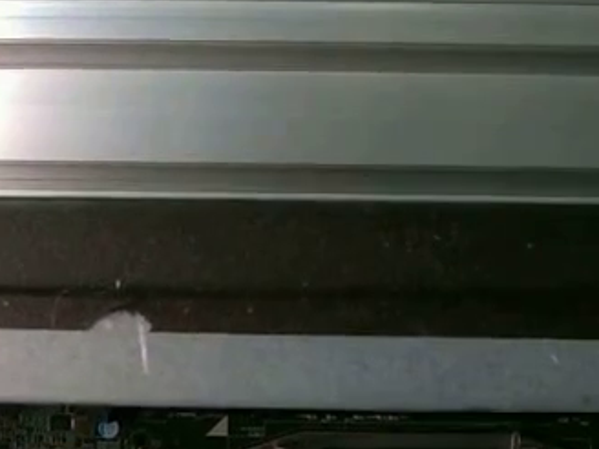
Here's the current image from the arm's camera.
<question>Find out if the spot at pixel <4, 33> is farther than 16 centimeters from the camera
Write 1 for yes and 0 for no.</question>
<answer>1</answer>
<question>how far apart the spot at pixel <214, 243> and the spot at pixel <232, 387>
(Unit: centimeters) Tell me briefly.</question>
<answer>approx 1.3 centimeters</answer>
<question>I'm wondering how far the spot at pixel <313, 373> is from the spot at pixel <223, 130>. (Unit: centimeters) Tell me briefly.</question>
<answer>Roughly 18.7 centimeters in a straight line.</answer>
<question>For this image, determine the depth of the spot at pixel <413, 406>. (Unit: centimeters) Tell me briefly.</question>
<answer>Close to 6.5 centimeters.</answer>
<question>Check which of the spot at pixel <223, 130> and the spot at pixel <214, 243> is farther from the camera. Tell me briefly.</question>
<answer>I'd go with the spot at pixel <223, 130>.</answer>
